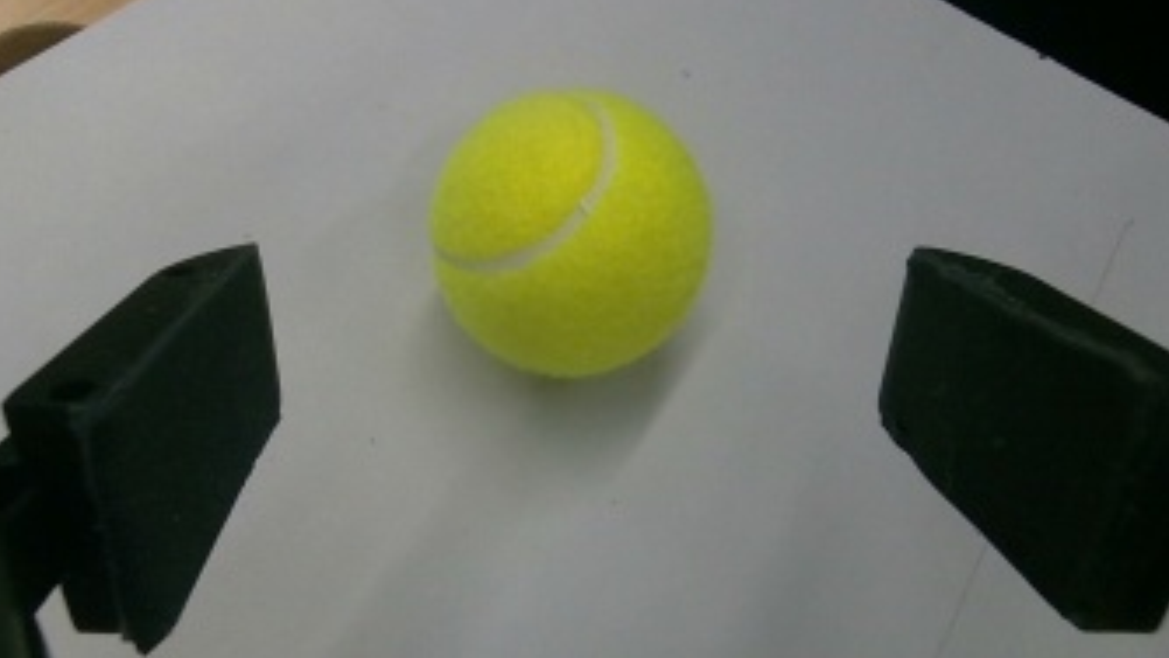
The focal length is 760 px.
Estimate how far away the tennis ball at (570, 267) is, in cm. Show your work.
Real size ≈ 6.1 cm
Endpoints: (570, 92), (570, 376)
Size in pixels = 376 - 92 = 284 px
Distance = focal length · real size / size in pixels = 760 · 6.1 / 284 = 16.3 cm
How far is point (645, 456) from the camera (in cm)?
19.5
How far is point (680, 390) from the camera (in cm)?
20.6
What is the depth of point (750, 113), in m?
0.260
